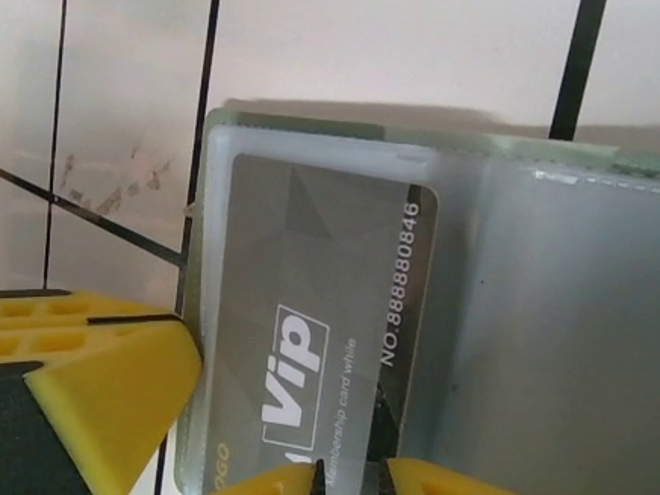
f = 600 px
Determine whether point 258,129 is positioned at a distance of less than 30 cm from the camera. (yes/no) yes
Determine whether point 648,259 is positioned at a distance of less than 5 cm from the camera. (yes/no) no
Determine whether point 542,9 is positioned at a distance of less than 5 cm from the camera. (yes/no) no
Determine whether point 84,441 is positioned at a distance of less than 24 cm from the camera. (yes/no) yes
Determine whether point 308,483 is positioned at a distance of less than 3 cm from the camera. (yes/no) no
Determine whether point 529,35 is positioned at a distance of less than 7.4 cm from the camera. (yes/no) no
